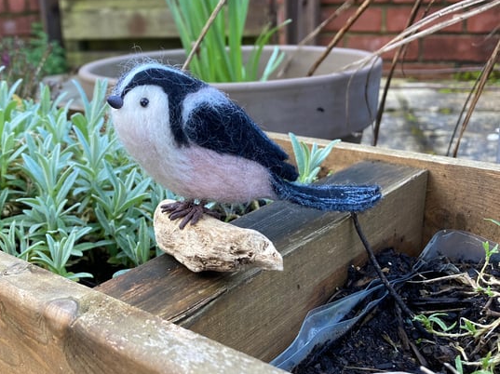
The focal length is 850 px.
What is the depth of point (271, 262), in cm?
39.9
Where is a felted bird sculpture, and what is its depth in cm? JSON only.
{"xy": [209, 147], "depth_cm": 40.7}
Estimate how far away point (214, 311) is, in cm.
40.9
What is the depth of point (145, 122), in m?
0.398
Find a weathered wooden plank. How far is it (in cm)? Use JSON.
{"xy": [302, 280], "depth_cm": 46.1}
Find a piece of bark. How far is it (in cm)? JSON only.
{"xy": [214, 244], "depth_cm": 40.8}
